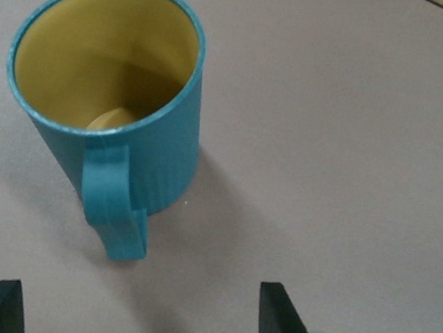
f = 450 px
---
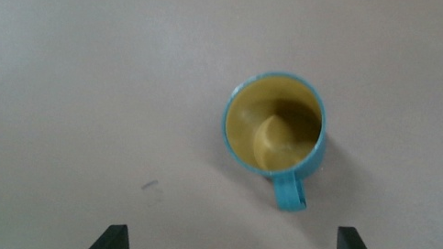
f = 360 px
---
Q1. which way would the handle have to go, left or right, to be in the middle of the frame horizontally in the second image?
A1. left

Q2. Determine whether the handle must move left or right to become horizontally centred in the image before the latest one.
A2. right

